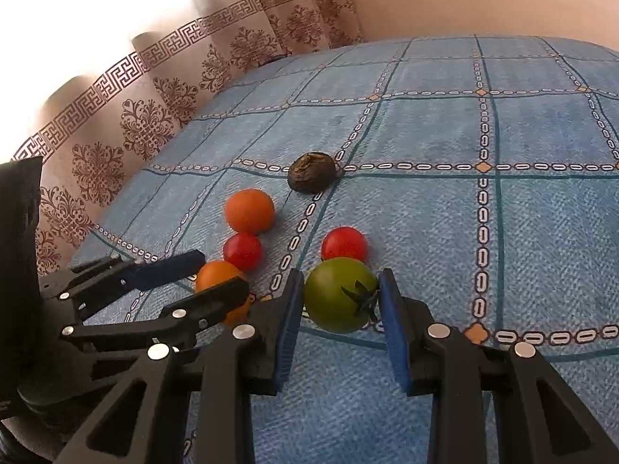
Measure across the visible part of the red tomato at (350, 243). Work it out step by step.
Actual size: about 2.6 cm
Edges: (322, 242), (366, 244)
Size in pixels = sqrt((366 - 322)^2 + (244 - 242)^2) = 44 px
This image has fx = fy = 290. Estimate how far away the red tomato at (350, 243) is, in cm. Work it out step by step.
Depth = focal length * actual size / size in pixels = 290 * 2.6 / 44 = 17.1 cm
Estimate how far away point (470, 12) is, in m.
0.834
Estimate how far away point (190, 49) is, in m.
0.483
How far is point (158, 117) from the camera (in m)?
0.435
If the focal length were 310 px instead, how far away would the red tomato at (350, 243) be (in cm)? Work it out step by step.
Depth = focal length * actual size / size in pixels = 310 * 2.6 / 44 = 18.3 cm
